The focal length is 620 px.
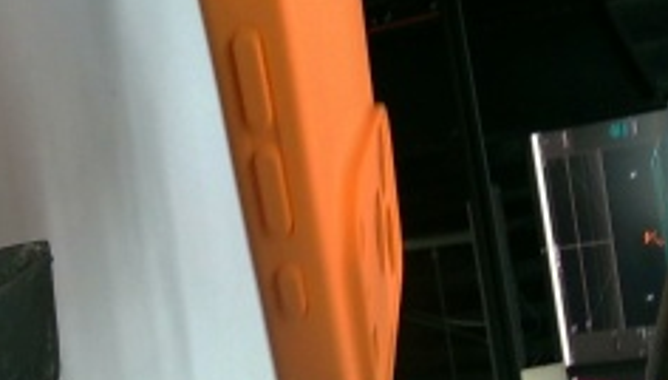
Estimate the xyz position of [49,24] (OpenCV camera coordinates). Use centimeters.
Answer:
(-8.1, -4.7, 17.1)

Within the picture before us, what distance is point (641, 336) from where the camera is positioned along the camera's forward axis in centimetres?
131.1

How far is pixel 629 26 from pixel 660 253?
1.819ft

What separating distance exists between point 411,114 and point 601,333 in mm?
639

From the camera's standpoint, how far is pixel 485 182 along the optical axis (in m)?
1.066

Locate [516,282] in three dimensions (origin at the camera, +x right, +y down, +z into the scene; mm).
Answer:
(412, 210, 1421)

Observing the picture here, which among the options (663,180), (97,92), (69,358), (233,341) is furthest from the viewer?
(663,180)

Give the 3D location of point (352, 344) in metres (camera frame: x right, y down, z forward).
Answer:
(0.003, 0.023, 0.091)

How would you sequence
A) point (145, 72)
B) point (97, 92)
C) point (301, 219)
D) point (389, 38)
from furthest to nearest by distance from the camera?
point (389, 38), point (145, 72), point (97, 92), point (301, 219)

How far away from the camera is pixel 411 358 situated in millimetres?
1678

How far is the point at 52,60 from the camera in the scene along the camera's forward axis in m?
0.170

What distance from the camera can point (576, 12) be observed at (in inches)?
56.29

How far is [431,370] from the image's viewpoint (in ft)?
5.471

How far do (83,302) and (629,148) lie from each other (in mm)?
1319

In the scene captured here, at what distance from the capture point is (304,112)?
7.2 centimetres

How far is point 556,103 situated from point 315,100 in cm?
137.0

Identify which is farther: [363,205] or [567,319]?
[567,319]

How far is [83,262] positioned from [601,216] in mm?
1307

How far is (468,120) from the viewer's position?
3.544 feet

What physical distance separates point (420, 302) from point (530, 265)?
0.334 meters

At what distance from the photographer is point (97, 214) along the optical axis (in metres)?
0.177

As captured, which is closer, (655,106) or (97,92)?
(97,92)

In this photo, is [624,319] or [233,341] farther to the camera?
[624,319]
